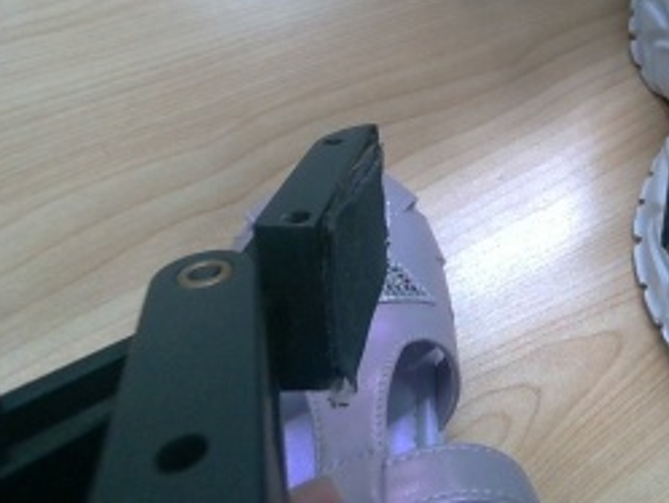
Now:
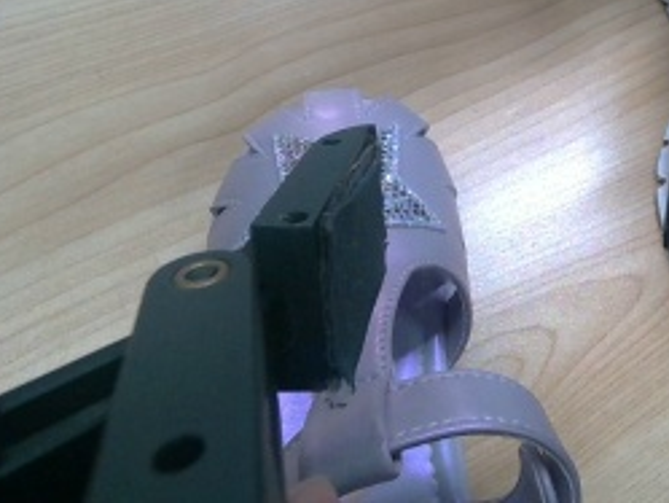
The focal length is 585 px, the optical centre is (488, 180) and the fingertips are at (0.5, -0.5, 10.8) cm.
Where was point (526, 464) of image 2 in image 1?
out of view
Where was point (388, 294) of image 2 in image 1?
[382, 367]
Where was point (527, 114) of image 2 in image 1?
[510, 178]
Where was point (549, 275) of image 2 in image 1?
[533, 334]
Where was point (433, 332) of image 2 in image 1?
[425, 395]
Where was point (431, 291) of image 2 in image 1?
[422, 356]
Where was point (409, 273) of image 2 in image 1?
[401, 347]
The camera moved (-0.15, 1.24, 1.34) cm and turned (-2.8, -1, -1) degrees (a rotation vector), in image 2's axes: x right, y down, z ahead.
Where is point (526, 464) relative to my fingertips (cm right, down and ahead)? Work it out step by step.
In image 1: out of view, so can't triangulate
Depth ≈ 11.5 cm
Right of the camera = (x − centre x) × depth ÷ focal length = (526 − 488) × 11.5 ÷ 585 = 0.7 cm
Down from the camera = (y − centre y) × depth ÷ focal length = (464 − 180) × 11.5 ÷ 585 = 5.6 cm
From the fingertips = (right, down, depth) − fingertips = (0.7, 5.6, 11.5) − (0.5, -0.5, 10.8) = (0.2, 6.1, 0.7) cm
Is that point where the fingertips would close? no
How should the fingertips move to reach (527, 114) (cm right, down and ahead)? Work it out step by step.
In image 1: (510, 178)
Lens distortion: small
Corrected for the turn = (510, 178) rotated by (2.8, 1, 1) degrees = (521, 150)
Disparity in y = 150 − 114 = 36 px
Pixels from centre = 150 − 180 = -30 px
Depth = (focal length × move down − pixels from centre × move ahead) ÷ disparity = (585 × 1.24 − (-30) × 1.34) ÷ 36 = (725.4 − (-40.2)) ÷ 36 = 765.6 ÷ 36 = 21.3 cm
Right of the camera = (x − centre x) × depth ÷ focal length = (527 − 488) × 21.3 ÷ 585 = 1.4 cm
Down from the camera = (y − centre y) × depth ÷ focal length = (114 − 180) × 21.3 ÷ 585 = -2.4 cm
From the fingertips = (right, down, depth) − fingertips = (1.4, -2.4, 21.3) − (0.5, -0.5, 10.8) = (0.9, -1.9, 10.5) cm
Is that point where the fingertips would close? no
